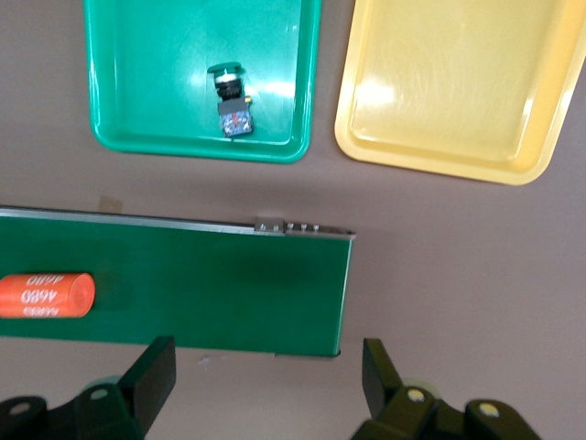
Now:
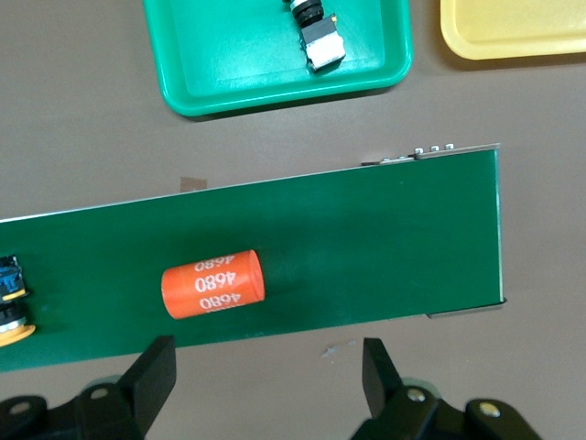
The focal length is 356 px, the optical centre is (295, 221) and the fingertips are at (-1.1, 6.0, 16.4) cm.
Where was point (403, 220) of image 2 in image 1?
[264, 279]
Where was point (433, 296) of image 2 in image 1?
[277, 340]
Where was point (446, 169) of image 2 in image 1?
[307, 247]
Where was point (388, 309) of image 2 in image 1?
[240, 343]
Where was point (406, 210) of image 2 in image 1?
[267, 272]
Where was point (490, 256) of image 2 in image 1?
[331, 319]
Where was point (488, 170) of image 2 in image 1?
[342, 255]
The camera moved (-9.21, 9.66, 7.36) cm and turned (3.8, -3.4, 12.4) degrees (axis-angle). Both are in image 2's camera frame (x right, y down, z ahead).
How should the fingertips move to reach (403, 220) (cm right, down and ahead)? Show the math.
Match in image 1: (264, 279)
Lens distortion: small
Without the rotation = (264, 279) rotated by (-3.8, 3.4, -12.4) degrees = (301, 306)
Shift in x = 301 - 403 = -102 px
Pixels from centre = 301 - 295 = 6 px
Depth = (focal length * move right - pixels from centre * move ahead) / shift = (356 * (-9.21) - 6 * 7.36) / (-102) = (-3278.76 - 44.16) / (-102) = -3322.92 / (-102) = 32.6 cm
Right of the camera = (x - centre x) * depth / focal length = (403 - 295) * 32.6 / 356 = 9.9 cm
Down from the camera = (y - centre y) * depth / focal length = (220 - 221) * 32.6 / 356 = -0.1 cm
From the fingertips = (right, down, depth) - fingertips = (9.9, -0.1, 32.6) - (-1.1, 6.0, 16.4) = (11.0, -6.1, 16.2) cm
Would closing now pinch that exact spot? no
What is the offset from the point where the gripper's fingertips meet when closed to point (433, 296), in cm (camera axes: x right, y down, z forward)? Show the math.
Match in image 1: (277, 340)
Lens distortion: small
Without the rotation = (277, 340) rotated by (-3.8, 3.4, -12.4) degrees = (327, 366)
Shift in x = 327 - 433 = -106 px
Pixels from centre = 327 - 295 = 32 px
Depth = (focal length * move right - pixels from centre * move ahead) / shift = (356 * (-9.21) - 32 * 7.36) / (-106) = (-3278.76 - 235.52) / (-106) = -3514.28 / (-106) = 33.2 cm
Right of the camera = (x - centre x) * depth / focal length = (433 - 295) * 33.2 / 356 = 12.9 cm
Down from the camera = (y - centre y) * depth / focal length = (296 - 221) * 33.2 / 356 = 7.0 cm
From the fingertips = (right, down, depth) - fingertips = (12.9, 7.0, 33.2) - (-1.1, 6.0, 16.4) = (14.0, 1.0, 16.8) cm
Would closing now pinch that exact spot? no
